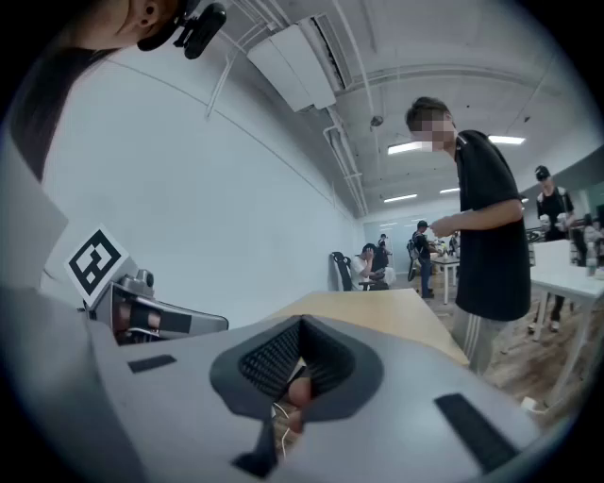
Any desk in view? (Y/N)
Y
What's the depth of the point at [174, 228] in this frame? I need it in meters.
0.50 metres
